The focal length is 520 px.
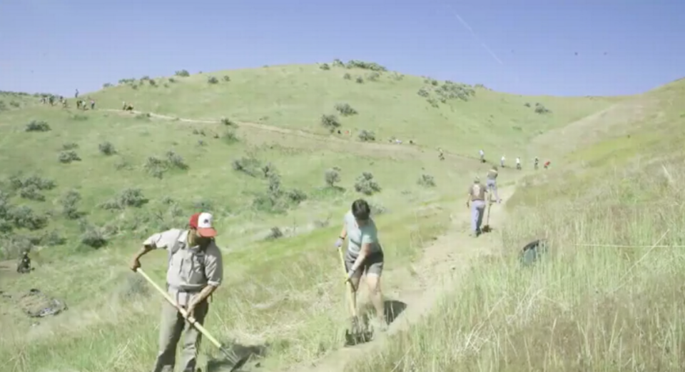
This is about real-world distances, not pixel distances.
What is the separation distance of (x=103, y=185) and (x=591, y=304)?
41.2 metres

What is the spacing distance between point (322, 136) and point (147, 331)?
52989mm

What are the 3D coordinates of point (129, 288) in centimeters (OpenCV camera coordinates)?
(-760, 364, 1848)

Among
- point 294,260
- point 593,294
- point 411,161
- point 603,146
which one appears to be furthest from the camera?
point 411,161

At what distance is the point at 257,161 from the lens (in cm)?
4925

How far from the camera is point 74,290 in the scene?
21500 millimetres

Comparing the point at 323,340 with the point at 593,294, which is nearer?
the point at 593,294

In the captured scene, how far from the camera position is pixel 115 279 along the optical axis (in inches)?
884

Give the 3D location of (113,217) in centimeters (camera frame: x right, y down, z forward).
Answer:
(-1495, 205, 3388)

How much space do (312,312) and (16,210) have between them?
1181 inches

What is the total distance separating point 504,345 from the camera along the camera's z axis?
438cm

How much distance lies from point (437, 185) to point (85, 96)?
2381 inches

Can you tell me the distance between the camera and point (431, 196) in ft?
129

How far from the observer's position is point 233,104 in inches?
2906

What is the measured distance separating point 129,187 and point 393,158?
25.3 m

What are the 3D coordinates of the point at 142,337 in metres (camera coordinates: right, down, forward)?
(-2.87, 2.17, 7.43)

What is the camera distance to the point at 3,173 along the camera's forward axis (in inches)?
1592

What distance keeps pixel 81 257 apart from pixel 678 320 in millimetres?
28616

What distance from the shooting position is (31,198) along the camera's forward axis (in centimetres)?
3594

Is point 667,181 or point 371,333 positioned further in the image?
point 667,181

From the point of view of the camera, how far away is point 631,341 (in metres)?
3.94

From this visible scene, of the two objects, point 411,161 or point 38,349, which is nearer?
point 38,349

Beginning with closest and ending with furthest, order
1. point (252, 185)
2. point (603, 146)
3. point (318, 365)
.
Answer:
point (318, 365) < point (603, 146) < point (252, 185)
